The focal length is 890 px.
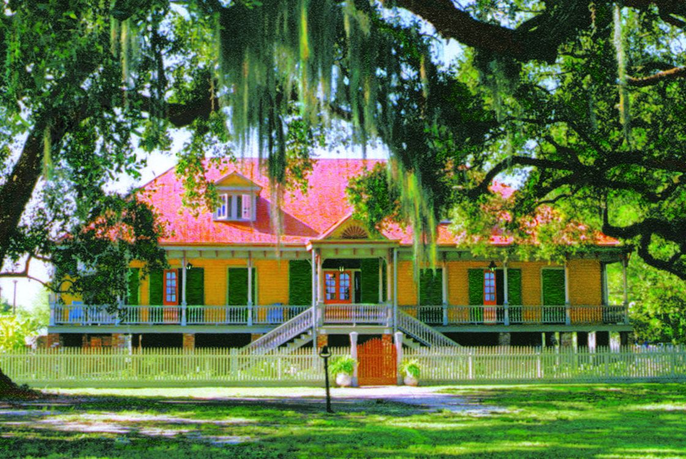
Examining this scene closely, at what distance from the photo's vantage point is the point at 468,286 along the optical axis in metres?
31.5

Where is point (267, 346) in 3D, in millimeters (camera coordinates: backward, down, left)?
(-26766, 3510, 2275)

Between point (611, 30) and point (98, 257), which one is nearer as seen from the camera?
point (611, 30)

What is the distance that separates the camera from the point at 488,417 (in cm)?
1455

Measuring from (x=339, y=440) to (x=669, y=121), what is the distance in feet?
38.7

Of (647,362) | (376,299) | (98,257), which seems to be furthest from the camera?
(376,299)

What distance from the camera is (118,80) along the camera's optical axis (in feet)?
46.6

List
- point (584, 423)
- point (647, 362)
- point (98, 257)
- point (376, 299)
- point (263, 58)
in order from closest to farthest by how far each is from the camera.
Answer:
point (263, 58) → point (584, 423) → point (98, 257) → point (647, 362) → point (376, 299)

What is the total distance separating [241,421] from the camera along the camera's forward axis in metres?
13.6

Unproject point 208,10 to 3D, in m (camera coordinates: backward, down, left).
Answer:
(-11.45, -2.82, 1.73)

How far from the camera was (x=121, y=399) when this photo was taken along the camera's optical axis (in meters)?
17.8

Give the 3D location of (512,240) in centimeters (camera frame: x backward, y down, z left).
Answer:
(-2759, 35, -527)

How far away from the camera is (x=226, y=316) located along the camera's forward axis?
28469 millimetres

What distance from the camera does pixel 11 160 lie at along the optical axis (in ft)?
57.8

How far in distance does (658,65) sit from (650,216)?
10.4m

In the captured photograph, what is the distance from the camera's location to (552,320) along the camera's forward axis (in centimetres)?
3003

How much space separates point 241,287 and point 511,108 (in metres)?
15.2

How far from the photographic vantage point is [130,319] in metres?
28.3

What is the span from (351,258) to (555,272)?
24.6 ft

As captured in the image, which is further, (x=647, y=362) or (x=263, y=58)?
(x=647, y=362)

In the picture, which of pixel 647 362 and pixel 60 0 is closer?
pixel 60 0

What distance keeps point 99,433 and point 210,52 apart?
246 inches

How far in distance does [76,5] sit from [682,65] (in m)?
12.3
